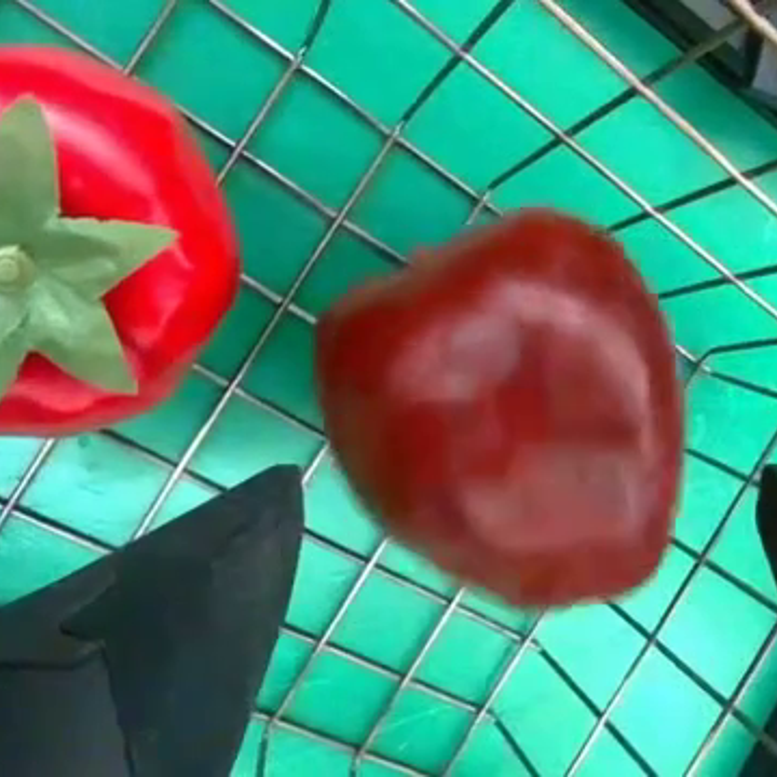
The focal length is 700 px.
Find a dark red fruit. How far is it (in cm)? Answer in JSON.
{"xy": [506, 434], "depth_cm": 13.0}
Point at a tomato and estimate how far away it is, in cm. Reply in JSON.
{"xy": [1, 240], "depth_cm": 10.2}
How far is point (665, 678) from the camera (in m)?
0.236
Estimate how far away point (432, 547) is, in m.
0.139
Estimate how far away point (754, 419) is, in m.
0.230
